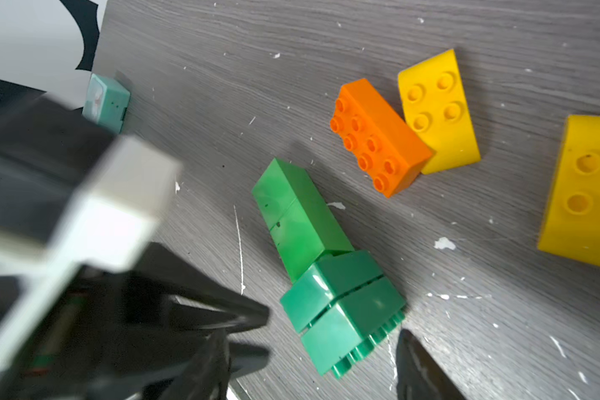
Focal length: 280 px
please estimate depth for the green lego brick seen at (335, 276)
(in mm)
I'd estimate 145 mm.
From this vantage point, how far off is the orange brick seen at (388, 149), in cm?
That's 15.6 cm.
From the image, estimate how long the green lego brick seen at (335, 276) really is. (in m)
That's around 0.059 m.
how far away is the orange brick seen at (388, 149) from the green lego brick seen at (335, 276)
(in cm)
My estimate is 6.9 cm.
